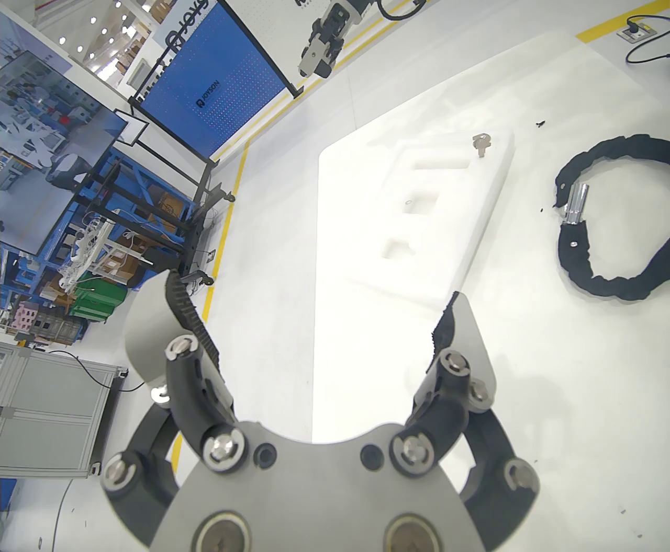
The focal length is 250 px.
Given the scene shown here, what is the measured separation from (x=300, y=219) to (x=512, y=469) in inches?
69.68

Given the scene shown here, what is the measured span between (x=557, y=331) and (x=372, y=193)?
0.39 meters

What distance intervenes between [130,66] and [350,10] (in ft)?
13.72

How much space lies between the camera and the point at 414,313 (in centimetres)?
37.1

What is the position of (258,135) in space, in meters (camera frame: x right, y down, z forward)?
(-0.778, -1.819, 3.086)

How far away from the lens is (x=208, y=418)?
68 mm

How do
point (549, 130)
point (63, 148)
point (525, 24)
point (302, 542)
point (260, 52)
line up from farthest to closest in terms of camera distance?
point (260, 52) → point (63, 148) → point (525, 24) → point (549, 130) → point (302, 542)

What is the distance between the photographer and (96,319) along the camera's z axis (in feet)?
12.53

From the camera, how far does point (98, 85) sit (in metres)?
2.55

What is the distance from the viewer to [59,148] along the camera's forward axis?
1.89 meters

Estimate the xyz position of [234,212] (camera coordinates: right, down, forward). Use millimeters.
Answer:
(-861, -687, 2504)

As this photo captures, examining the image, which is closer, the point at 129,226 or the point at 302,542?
the point at 302,542

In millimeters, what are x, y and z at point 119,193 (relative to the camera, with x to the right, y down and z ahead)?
(-1699, -738, 2037)

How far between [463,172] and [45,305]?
6.03 meters

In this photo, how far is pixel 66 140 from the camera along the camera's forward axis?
6.328ft

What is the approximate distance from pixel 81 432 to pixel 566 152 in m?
3.26

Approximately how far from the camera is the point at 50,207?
1.63m

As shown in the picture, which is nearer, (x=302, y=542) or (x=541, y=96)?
(x=302, y=542)

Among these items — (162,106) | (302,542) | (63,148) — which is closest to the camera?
(302,542)

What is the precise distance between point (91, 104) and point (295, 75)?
2060 mm

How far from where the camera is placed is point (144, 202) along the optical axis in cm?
229.5

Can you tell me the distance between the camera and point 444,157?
1.366 ft

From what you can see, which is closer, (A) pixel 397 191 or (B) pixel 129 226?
(A) pixel 397 191
